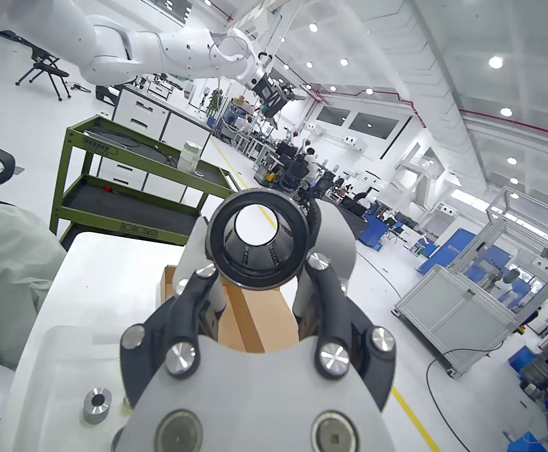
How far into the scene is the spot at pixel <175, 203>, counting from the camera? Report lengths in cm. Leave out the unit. 128.3
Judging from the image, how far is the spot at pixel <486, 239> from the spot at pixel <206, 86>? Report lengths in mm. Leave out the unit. 7672
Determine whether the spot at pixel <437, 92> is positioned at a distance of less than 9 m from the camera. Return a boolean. True
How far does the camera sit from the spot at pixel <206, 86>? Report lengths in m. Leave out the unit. 6.490
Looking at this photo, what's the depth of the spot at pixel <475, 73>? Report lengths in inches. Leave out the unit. 143.1
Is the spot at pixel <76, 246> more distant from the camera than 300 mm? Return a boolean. True
